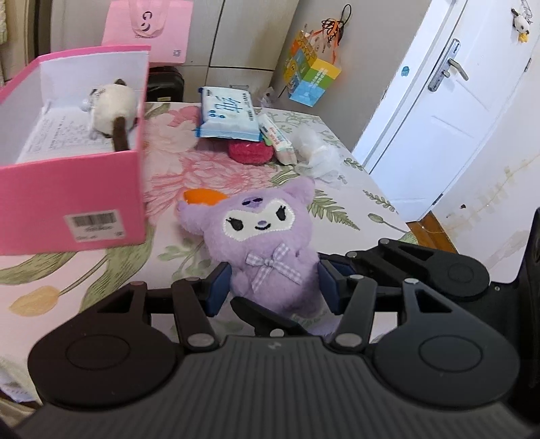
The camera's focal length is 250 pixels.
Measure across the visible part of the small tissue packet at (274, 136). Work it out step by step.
Actual span ≈ 9.3 cm
Edge pixels: (258, 113), (294, 165)
Apparent span = √((294 - 258)² + (165 - 113)²) = 63 px
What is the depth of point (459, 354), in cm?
4.3
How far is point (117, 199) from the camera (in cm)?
16.2
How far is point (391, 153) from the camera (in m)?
0.873
